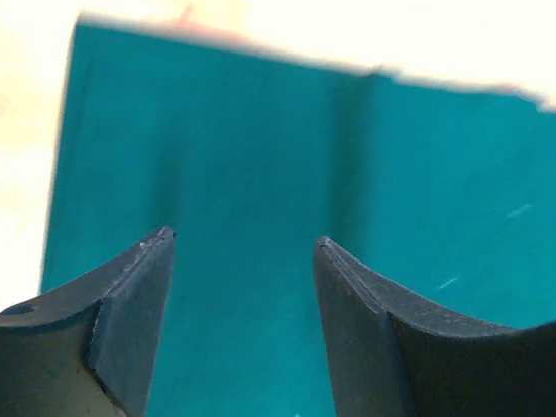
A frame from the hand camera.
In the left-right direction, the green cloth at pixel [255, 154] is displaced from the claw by 7 mm right.
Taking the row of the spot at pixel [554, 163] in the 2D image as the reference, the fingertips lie below it.
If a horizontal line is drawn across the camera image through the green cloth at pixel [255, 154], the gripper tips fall below it.
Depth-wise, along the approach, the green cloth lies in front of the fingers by 135 mm.
